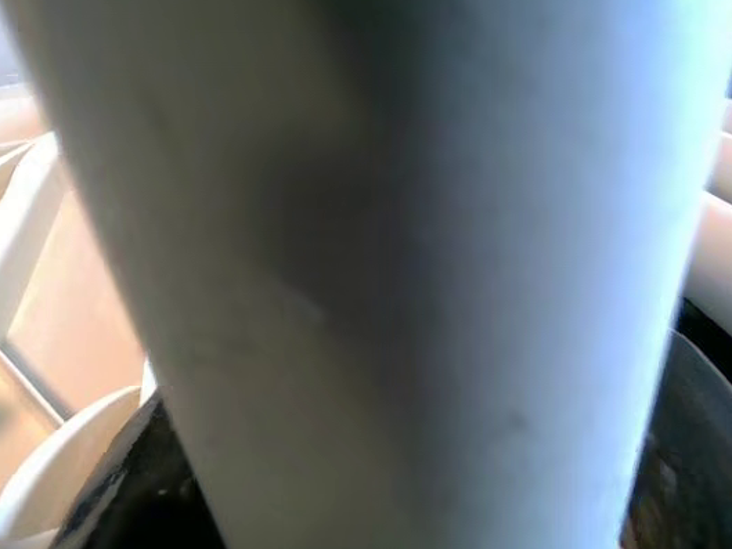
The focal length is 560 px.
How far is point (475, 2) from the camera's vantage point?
1.48 inches

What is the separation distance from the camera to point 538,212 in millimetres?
46

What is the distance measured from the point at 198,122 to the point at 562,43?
28mm

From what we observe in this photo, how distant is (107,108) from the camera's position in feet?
0.162

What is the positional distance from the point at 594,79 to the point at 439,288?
0.067 ft

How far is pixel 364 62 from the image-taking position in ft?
0.131

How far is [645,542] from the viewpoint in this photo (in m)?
0.063

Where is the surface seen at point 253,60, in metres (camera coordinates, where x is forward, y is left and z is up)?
(0.041, 0.008, 0.016)

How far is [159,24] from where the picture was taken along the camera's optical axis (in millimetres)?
43

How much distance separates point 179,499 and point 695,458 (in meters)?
0.056

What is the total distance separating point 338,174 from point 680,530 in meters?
0.053

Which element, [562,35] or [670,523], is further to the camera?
[670,523]

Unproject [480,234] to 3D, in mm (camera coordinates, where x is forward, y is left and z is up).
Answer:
(47, -10, 3)

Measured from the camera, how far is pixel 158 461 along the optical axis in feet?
0.208

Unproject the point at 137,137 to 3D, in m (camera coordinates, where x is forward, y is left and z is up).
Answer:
(0.049, 0.020, 0.012)

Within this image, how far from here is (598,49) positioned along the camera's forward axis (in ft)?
0.135

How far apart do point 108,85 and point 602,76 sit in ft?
0.133

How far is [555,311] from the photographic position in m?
0.051

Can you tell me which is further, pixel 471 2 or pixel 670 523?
pixel 670 523
